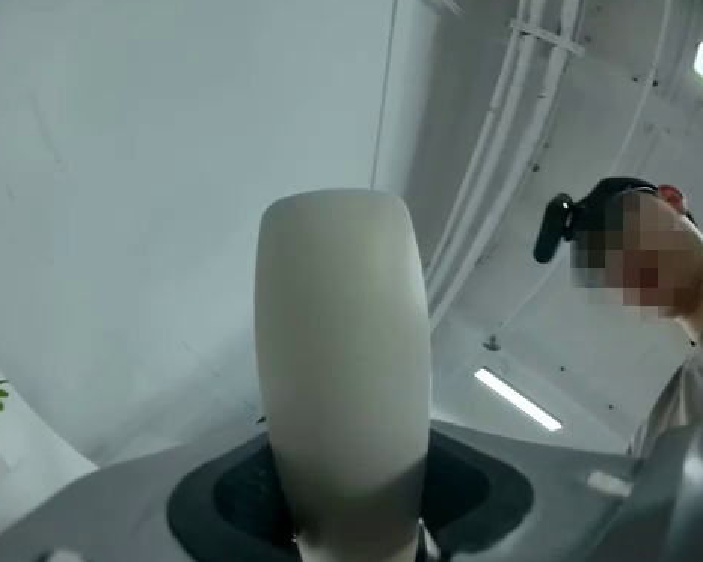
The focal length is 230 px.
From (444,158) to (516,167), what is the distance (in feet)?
2.692

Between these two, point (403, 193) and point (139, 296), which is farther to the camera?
point (403, 193)

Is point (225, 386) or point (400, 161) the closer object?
point (225, 386)

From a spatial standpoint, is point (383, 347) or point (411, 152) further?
point (411, 152)

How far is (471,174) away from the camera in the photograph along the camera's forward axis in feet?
4.231

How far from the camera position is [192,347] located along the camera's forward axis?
0.698 metres

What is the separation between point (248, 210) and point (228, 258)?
0.166m

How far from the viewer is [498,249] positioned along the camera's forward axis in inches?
94.58

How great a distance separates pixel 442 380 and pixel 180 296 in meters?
3.548

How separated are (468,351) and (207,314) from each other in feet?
10.824

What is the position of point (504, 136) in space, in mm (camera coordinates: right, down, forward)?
(867, -846, 1075)

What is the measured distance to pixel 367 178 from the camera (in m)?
1.095

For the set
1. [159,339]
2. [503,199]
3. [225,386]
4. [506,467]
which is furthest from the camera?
[503,199]

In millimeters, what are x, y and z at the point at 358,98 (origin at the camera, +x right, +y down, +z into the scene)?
(29, -702, 765)

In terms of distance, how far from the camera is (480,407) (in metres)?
2.852

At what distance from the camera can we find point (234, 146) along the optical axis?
0.524 meters

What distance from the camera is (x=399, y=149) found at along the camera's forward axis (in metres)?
1.193

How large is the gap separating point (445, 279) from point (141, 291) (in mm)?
1939

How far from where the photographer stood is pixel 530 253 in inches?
85.58

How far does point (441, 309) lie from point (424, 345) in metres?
2.092

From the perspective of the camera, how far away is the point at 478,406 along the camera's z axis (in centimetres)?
286.7

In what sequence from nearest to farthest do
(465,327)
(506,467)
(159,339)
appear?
(506,467) < (159,339) < (465,327)

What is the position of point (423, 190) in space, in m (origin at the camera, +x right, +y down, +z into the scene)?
(0.584, -0.749, 1.796)
